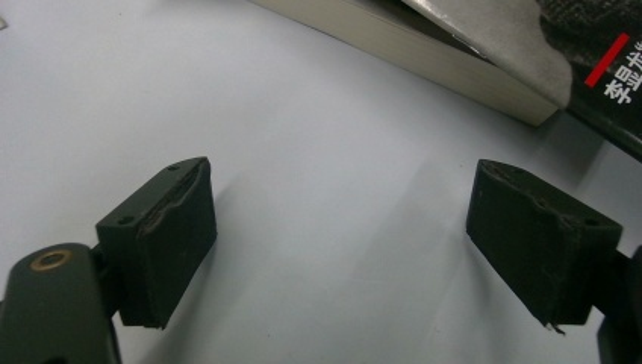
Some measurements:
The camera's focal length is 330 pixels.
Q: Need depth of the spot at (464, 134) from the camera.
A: 12.3 centimetres
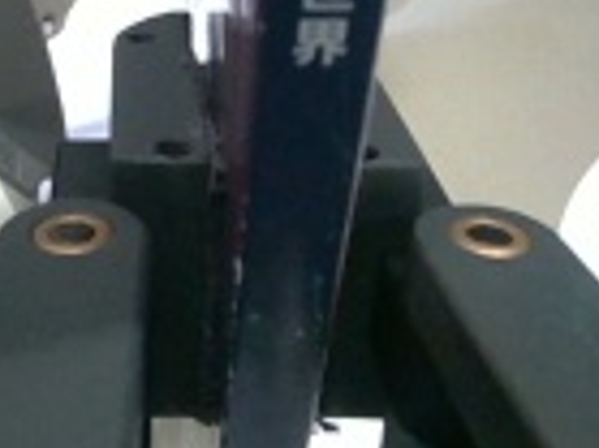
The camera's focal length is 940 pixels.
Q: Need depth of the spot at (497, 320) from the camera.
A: 7.1 centimetres
